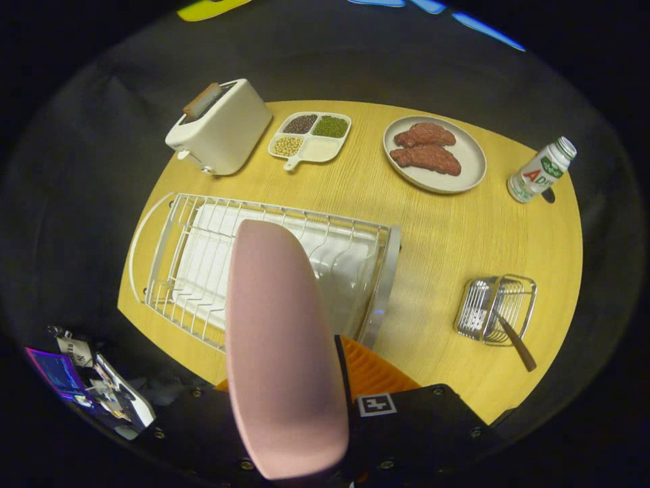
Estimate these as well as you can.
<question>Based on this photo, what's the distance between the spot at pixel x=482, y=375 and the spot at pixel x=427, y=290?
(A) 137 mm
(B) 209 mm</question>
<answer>B</answer>
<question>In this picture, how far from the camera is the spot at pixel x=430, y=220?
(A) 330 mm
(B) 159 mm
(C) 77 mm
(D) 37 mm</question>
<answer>A</answer>
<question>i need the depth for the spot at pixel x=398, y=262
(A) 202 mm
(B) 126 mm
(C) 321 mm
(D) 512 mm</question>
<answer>C</answer>
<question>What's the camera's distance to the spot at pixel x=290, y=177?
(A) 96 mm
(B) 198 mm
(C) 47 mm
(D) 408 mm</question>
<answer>D</answer>
